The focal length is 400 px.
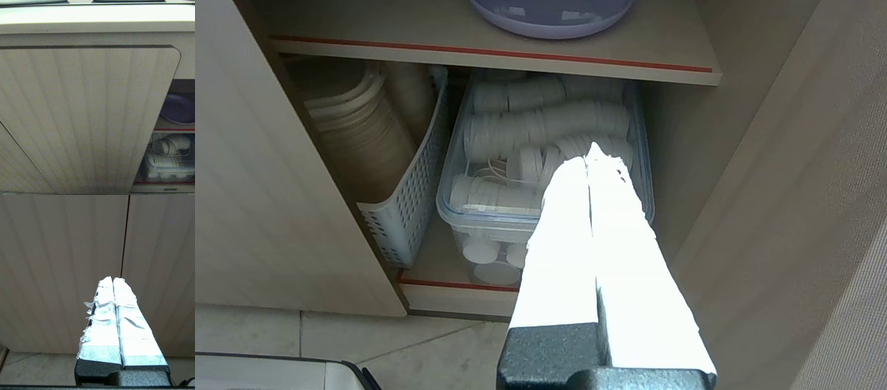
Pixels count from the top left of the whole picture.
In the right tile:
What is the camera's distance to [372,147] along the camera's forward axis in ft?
1.894

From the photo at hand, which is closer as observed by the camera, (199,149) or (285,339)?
(199,149)

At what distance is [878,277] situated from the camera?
218 mm

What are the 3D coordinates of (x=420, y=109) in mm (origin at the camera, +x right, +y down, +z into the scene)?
(-207, -147, 687)

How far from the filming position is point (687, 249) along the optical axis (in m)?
0.489

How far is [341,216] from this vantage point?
1.534ft

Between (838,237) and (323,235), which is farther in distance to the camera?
(323,235)

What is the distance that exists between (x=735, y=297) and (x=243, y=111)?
0.477m

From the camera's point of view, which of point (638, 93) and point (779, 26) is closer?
point (779, 26)

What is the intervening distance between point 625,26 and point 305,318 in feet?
2.443

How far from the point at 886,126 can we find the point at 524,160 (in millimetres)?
454

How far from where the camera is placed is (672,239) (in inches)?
21.35

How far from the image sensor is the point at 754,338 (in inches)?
13.32

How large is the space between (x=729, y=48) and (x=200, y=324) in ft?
3.154

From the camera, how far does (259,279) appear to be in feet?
2.016

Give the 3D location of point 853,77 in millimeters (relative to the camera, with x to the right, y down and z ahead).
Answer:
(192, -72, 232)

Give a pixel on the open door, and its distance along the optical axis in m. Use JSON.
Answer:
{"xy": [867, 224], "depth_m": 0.223}

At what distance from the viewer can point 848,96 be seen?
0.235 metres
